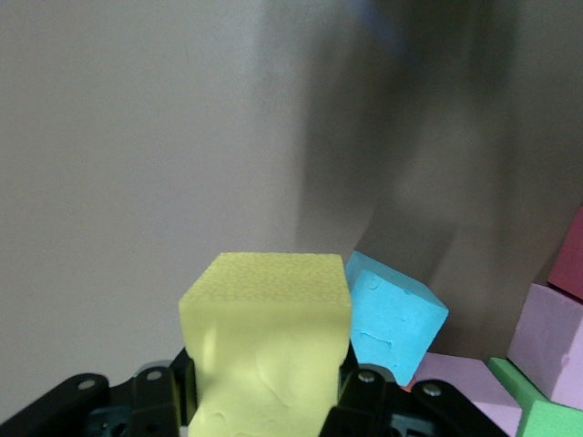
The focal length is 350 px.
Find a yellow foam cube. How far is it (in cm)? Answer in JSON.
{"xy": [266, 316], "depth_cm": 11.9}
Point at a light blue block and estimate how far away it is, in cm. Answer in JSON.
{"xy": [397, 314], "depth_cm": 21.8}
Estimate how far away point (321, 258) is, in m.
0.166
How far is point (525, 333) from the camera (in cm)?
25.9
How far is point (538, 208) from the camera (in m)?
0.257
